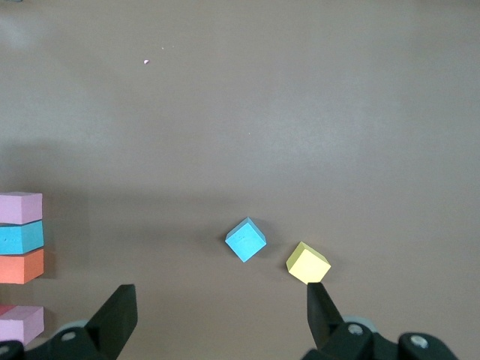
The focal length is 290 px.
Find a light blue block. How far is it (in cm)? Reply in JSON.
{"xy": [245, 239], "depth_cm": 58.6}
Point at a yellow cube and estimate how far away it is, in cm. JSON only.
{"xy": [307, 264], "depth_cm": 58.2}
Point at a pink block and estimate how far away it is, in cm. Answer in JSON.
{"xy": [20, 208], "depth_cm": 59.6}
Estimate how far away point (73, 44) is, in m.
0.63
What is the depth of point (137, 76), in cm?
62.7
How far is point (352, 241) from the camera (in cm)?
63.3
